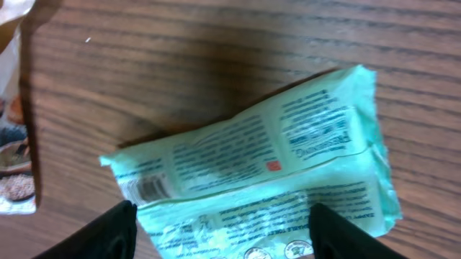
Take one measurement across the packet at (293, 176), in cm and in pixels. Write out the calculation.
True size ≈ 11.0 cm
Endpoints: (146, 230), (382, 144)
Apparent size = √((382 − 146)² + (230 − 144)²) = 251 px
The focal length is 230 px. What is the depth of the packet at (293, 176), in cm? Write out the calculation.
Distance from the camera = focal length × true size / apparent size = 230 × 11.0 / 251 = 10.1 cm
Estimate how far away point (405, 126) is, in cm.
10.8
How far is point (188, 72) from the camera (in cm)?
11.4
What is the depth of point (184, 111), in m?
0.119
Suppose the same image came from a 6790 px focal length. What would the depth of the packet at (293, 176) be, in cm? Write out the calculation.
Distance from the camera = focal length × true size / apparent size = 6790 × 11.0 / 251 = 297.6 cm
